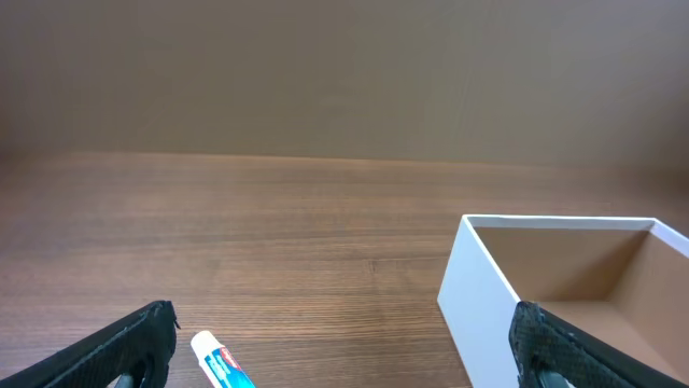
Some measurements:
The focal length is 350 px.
depth from camera for the spot at pixel x=528, y=252
(Unit: centimetres)
About 31.7 centimetres from the camera.
If I'm looking through this camera, how far away is the spot at pixel x=280, y=130 (centimetres)?
Somewhere near 58.4 centimetres.
am i right that the spot at pixel x=188, y=370 is further from camera than the spot at pixel x=160, y=211
Yes or no?
no
Which is farther away in this picture, the spot at pixel x=559, y=111 or the spot at pixel x=277, y=223?
The spot at pixel x=559, y=111, I'd say.
Estimate the distance from the camera to the spot at pixel x=169, y=163. (Unit: centimetres)
55.4 centimetres or so.
dist the spot at pixel x=169, y=163 to the spot at pixel x=528, y=252 (centimetres)?
Estimated: 51.6 centimetres.
